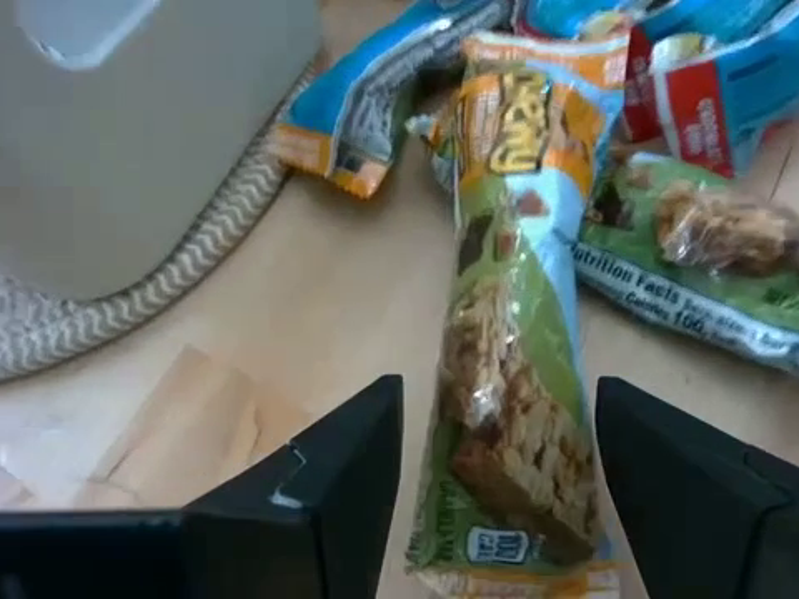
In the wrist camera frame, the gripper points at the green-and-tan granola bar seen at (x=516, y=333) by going up.
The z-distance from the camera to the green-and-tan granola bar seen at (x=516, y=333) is 0.10 m.
